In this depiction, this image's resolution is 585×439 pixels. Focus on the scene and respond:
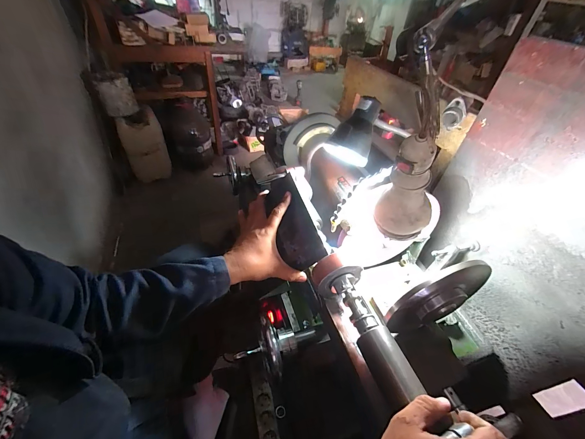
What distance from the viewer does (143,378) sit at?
0.39m

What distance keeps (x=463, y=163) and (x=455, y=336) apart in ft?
1.31

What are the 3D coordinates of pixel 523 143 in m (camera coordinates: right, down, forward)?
(0.439, -0.144, 0.495)

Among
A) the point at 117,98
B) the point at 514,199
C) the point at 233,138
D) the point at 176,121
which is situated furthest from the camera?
the point at 233,138

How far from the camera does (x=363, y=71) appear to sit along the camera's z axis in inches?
35.65

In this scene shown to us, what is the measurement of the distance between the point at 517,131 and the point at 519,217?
16.7cm

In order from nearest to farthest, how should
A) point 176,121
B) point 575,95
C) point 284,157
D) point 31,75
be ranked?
point 575,95
point 284,157
point 31,75
point 176,121

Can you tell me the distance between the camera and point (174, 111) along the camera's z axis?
1.69m

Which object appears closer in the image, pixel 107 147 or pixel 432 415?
pixel 432 415

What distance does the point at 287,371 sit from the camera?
2.629 ft

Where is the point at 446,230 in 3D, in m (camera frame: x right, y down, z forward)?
(0.402, 0.028, 0.677)

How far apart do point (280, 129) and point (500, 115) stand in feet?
1.74

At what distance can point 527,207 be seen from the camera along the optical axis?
0.50 m

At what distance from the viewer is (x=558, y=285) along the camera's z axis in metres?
0.47

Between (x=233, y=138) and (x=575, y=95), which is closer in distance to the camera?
(x=575, y=95)

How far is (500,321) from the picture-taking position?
57.8cm

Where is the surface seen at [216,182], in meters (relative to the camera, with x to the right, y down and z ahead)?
(-0.495, -0.240, 1.696)

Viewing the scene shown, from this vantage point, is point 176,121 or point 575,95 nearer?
point 575,95

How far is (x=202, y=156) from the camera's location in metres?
1.75

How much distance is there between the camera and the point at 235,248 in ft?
1.44

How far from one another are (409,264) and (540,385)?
0.34 m

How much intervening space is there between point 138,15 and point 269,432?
205.6 centimetres

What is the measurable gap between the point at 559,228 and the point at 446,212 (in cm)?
22.7
